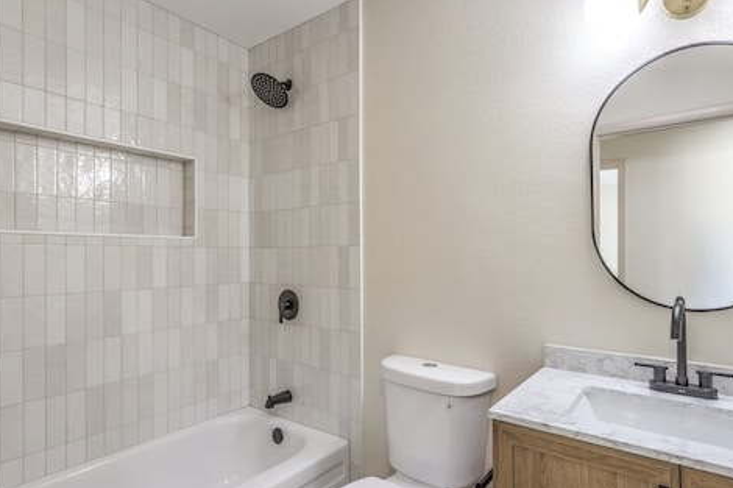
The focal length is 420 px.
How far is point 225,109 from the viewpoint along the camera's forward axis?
236 cm

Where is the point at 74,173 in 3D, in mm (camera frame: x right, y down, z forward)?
(-1242, -293, 1897)

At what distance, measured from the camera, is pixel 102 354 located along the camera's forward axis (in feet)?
6.08

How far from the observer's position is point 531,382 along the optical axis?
123 cm

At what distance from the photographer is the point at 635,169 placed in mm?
1280

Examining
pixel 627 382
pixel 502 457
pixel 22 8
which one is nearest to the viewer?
pixel 502 457

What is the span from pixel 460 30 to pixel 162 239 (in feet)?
5.29

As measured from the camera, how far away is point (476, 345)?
1570 mm

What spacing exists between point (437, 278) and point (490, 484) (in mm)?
802

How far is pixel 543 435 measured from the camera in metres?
0.95

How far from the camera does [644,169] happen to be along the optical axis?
1.27 meters

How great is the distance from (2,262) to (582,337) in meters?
2.09

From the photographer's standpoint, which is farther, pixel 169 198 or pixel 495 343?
pixel 169 198

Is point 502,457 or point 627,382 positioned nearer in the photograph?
point 502,457

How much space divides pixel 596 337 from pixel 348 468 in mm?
1274

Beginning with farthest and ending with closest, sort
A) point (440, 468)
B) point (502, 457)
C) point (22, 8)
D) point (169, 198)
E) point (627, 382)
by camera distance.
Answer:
1. point (169, 198)
2. point (22, 8)
3. point (440, 468)
4. point (627, 382)
5. point (502, 457)

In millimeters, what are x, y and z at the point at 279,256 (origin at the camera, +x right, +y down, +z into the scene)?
(-449, 72, 2249)

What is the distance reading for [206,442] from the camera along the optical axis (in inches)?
83.3

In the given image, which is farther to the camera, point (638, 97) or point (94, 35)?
point (94, 35)

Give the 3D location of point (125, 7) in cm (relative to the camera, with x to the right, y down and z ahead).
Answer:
(-106, -104, 199)

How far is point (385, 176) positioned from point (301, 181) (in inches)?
19.9

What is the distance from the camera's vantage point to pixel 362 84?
1.95 m

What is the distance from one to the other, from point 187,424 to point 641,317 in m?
2.07
